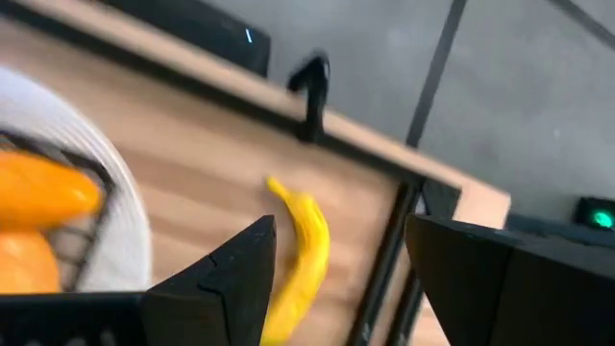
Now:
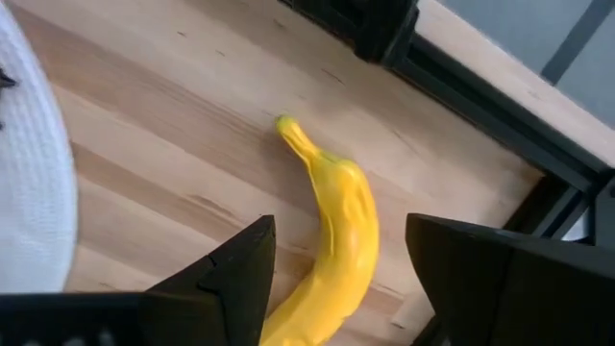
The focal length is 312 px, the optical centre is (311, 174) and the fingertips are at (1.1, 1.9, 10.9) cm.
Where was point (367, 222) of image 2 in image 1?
[322, 226]
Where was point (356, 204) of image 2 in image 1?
[315, 216]
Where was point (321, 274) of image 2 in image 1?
[304, 260]
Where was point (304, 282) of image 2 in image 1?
[294, 268]
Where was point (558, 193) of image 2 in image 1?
[406, 191]
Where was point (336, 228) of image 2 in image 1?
[308, 232]
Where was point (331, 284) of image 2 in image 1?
[309, 266]
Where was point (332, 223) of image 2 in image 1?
[305, 229]
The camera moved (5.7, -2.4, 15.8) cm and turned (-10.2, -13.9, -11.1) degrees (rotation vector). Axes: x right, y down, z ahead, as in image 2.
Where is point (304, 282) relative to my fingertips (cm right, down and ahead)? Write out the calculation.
Match in image 1: (294, 268)
Lens distortion: small
With the camera's turn undone = (294, 268) rotated by (10.2, 13.9, 11.1) degrees = (357, 213)
Parallax in y = 213 - 282 = -69 px
Pixels from centre = 213 - 174 = 39 px
Depth = (focal length * move down - pixels from centre * move ahead) / parallax = (312 * (-2.4) - 39 * 15.8) / (-69) = (-748.8 - 616.2) / (-69) = -1365 / (-69) = 19.8 cm
Right of the camera = (x - centre x) * depth / focal length = (304 - 311) * 19.8 / 312 = -0.4 cm
Down from the camera = (y - centre y) * depth / focal length = (282 - 174) * 19.8 / 312 = 6.9 cm
From the fingertips = (right, down, depth) - fingertips = (-0.4, 6.9, 19.8) - (1.1, 1.9, 10.9) = (-1.5, 5.0, 8.9) cm
Is that point where the fingertips would close? no
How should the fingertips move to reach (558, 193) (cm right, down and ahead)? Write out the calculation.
Match in image 1: (406, 191)
Lens distortion: small
With the camera's turn undone = (406, 191) rotated by (10.2, 13.9, 11.1) degrees = (497, 162)
Parallax in x = 497 - 558 = -61 px
Pixels from centre = 497 - 311 = 186 px
Depth = (focal length * move right - pixels from centre * move ahead) / parallax = (312 * 5.7 - 186 * 15.8) / (-61) = (1778.4 - 2938.8) / (-61) = -1160.4 / (-61) = 19.0 cm
Right of the camera ≈ 15.3 cm
Down from the camera ≈ 1.2 cm
From the fingertips = (right, down, depth) - fingertips = (15.3, 1.2, 19.0) - (1.1, 1.9, 10.9) = (14.2, -0.7, 8.1) cm
Is that point where the fingertips would close? no
